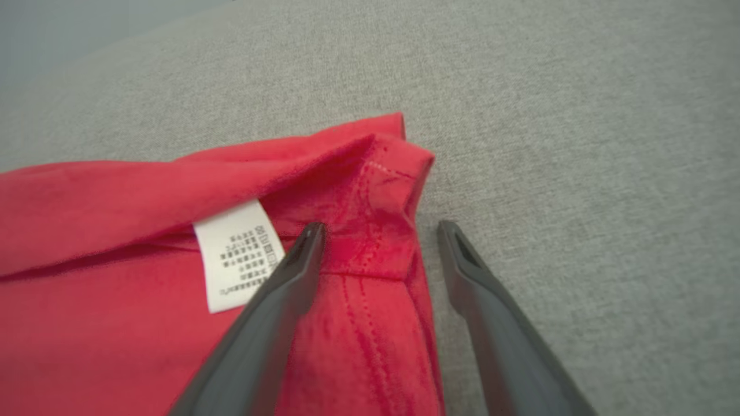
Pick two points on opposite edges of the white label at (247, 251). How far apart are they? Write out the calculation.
Real span ≈ 2.9 cm
Edge pixels: (204, 269), (279, 239)
Span in pixels = sqrt((279 - 204)^2 + (269 - 239)^2) = 81 px
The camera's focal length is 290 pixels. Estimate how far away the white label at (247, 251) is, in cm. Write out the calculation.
Depth = focal length * real span / span in pixels = 290 * 2.9 / 81 = 10.4 cm
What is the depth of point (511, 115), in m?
0.117
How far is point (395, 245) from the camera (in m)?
0.097
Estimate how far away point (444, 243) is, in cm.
9.3
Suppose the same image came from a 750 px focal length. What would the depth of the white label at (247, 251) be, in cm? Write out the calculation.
Depth = focal length * real span / span in pixels = 750 * 2.9 / 81 = 26.9 cm
